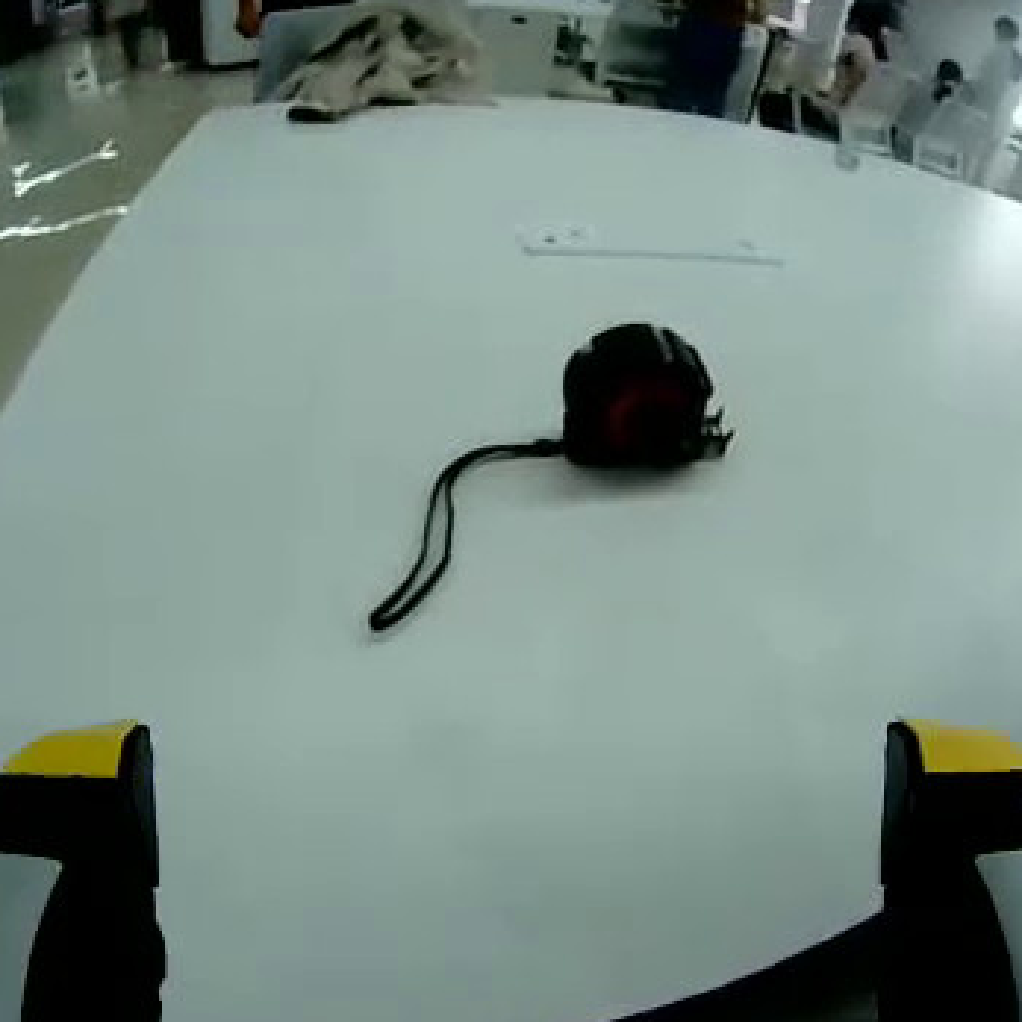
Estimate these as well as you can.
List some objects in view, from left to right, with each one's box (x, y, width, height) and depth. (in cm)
crumpled beige cloth: [274, 6, 215, 115]; 96.2 cm
black tape measure: [368, 324, 365, 309]; 34.9 cm

